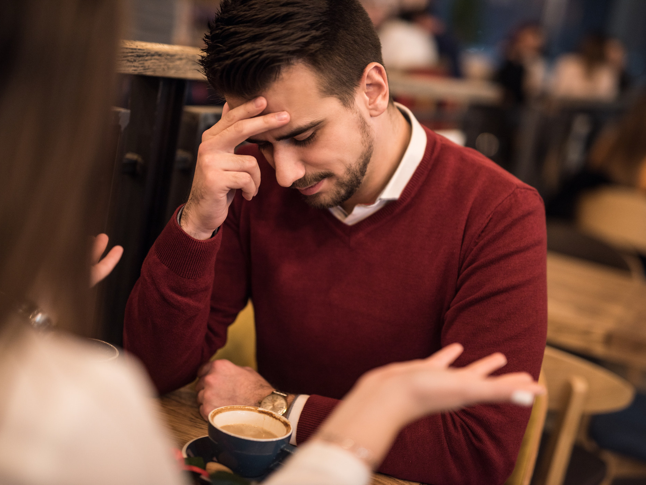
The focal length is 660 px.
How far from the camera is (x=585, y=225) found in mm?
4332

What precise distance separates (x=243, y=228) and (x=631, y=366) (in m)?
1.53

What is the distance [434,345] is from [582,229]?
3092 mm

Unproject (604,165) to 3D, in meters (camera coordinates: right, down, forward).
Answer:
(1.91, -0.52, 4.45)

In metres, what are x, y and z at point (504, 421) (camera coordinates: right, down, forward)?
(0.31, 0.31, 1.13)

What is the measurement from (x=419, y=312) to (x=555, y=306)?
1125mm

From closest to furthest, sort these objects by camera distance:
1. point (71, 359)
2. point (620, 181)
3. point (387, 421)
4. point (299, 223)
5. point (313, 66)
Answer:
point (71, 359), point (387, 421), point (313, 66), point (299, 223), point (620, 181)

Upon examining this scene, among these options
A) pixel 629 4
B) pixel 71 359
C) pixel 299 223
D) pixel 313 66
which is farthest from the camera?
pixel 629 4

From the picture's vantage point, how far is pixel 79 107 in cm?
63

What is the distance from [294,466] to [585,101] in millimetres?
5944

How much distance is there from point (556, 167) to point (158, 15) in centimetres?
383

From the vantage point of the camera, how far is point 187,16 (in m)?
6.90

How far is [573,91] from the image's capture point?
24.2ft

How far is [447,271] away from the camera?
1.32 m

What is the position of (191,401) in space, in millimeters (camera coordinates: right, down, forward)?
(-250, 301, 1250)

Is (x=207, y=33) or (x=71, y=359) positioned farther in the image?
(x=207, y=33)

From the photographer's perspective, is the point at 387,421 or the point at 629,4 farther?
the point at 629,4

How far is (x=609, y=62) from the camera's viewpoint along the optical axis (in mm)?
7576

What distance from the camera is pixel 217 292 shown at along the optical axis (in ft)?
4.82

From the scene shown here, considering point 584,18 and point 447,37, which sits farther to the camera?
point 584,18

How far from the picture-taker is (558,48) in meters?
11.6

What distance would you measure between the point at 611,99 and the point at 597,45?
36.0 inches

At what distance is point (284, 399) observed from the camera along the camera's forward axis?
119 centimetres
